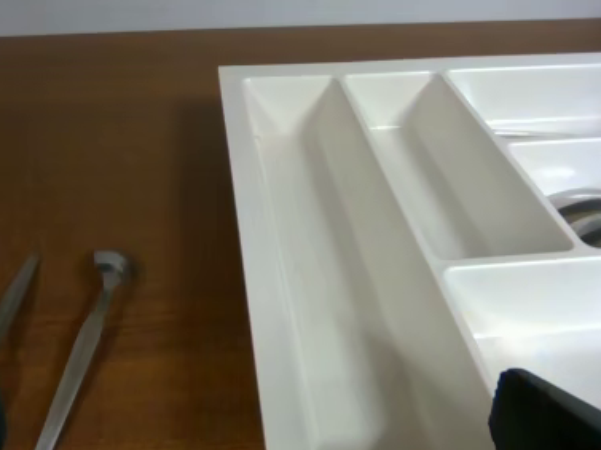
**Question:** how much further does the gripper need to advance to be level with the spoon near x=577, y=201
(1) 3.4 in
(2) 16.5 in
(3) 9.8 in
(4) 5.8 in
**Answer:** 3

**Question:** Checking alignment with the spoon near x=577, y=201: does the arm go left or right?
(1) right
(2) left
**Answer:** 1

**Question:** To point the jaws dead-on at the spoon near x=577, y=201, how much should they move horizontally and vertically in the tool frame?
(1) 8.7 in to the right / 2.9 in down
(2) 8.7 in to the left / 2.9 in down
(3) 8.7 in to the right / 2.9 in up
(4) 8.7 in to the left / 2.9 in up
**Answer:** 1

